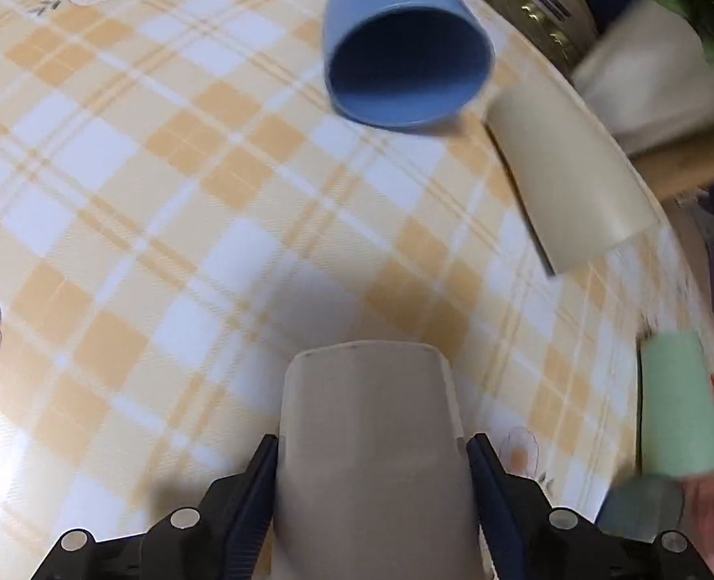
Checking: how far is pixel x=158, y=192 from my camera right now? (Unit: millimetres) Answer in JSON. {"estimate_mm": 126}
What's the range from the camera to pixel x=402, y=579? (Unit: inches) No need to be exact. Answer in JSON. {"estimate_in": 3}
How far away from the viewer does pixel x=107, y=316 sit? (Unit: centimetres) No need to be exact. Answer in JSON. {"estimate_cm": 11}
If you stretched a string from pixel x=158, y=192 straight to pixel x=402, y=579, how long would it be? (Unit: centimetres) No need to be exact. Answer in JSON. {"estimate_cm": 14}
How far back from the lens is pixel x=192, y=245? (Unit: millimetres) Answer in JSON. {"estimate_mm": 127}
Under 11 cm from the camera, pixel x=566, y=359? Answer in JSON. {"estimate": false}
